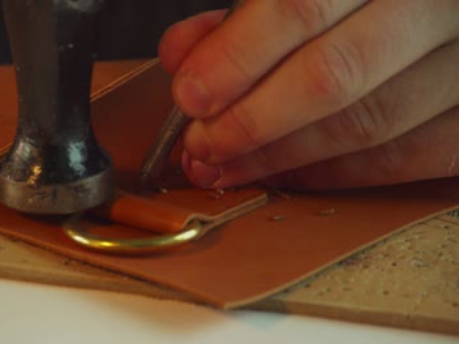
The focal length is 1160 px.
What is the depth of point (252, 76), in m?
0.36
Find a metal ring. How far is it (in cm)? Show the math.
Position in the image: (132, 243)
Opposite edges: (65, 233), (201, 236)
Apparent size = √((201 - 65)² + (236 - 233)²) = 136 px
Actual size ≈ 3.9 cm
Depth = focal length × actual size / apparent size = 1160 × 3.9 / 136 = 33.3 cm
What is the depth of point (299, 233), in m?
0.35
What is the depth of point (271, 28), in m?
0.35
